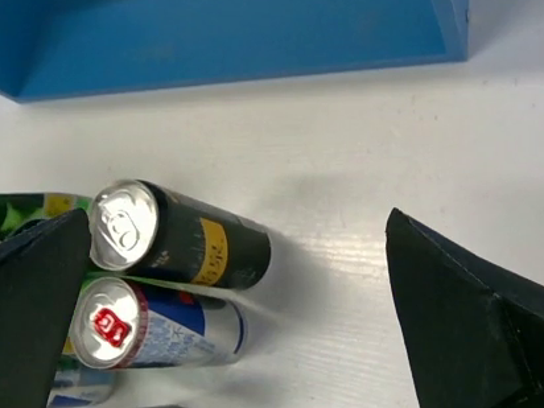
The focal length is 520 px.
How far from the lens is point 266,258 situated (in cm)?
40.3

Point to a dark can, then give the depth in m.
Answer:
(192,242), 0.315 m

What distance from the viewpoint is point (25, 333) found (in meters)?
0.111

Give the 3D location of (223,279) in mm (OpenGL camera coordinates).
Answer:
(-34, -52, -365)

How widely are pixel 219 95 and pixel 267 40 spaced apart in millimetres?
67

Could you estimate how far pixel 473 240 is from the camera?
0.354 metres

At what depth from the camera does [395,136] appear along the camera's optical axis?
39.4cm

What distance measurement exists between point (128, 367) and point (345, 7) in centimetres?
32.3

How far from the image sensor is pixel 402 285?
0.441ft

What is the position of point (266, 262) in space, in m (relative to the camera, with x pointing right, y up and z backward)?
(-0.005, -0.044, -0.404)

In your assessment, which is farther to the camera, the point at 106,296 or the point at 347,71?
the point at 347,71

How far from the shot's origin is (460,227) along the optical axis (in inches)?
14.13

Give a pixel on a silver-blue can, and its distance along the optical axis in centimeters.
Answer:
(159,328), 30.9 centimeters

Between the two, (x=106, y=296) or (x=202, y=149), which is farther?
(x=202, y=149)

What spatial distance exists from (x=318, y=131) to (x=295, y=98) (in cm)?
4.0

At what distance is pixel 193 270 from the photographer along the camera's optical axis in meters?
0.328

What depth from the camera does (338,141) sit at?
1.354ft

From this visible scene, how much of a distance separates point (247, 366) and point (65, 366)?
0.459 feet

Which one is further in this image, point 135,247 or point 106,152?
point 106,152
